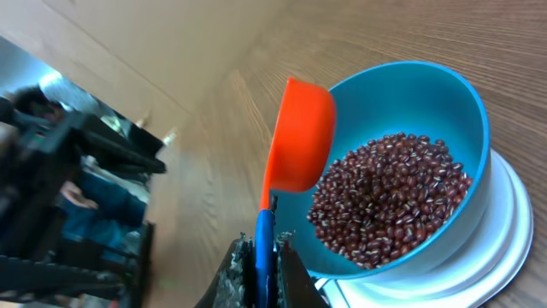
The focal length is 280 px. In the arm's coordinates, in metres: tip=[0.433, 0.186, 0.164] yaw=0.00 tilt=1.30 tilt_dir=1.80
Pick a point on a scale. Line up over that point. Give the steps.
Scale: pixel (464, 281)
Spot straight below the gripper: below the picture
Offset right in the picture: about 0.039 m
Offset up in the picture: about 0.021 m
Picture right, in the arm's axes = (cos(yaw), sin(yaw)) = (cos(0.00), sin(0.00)) = (1.000, 0.000)
Picture up, in the arm's axes = (-sin(yaw), cos(yaw)) = (0.000, 1.000)
Move = offset right * picture right + offset up * picture up = 0.039 * (1.000, 0.000) + 0.021 * (0.000, 1.000) = (0.039, 0.021) m
New position = tip + move = (0.433, 0.186) + (0.039, 0.021) = (0.472, 0.207) m
Length of the move = sqrt(0.039^2 + 0.021^2) = 0.044 m
Lined up to begin with (within 0.02 m)? 0.044 >= 0.02, so no
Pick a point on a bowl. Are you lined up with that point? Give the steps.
Bowl: pixel (408, 97)
Spot straight below the gripper: below the picture
Offset right in the picture: about 0.064 m
Offset up in the picture: about 0.146 m
Picture right, in the arm's axes = (cos(yaw), sin(yaw)) = (cos(0.00), sin(0.00)) = (1.000, 0.000)
Picture up, in the arm's axes = (-sin(yaw), cos(yaw)) = (0.000, 1.000)
Move = offset right * picture right + offset up * picture up = 0.064 * (1.000, 0.000) + 0.146 * (0.000, 1.000) = (0.064, 0.146) m
New position = tip + move = (0.433, 0.186) + (0.064, 0.146) = (0.497, 0.332) m
Length of the move = sqrt(0.064^2 + 0.146^2) = 0.159 m
Lined up (within 0.02 m)? 0.159 >= 0.02, so no
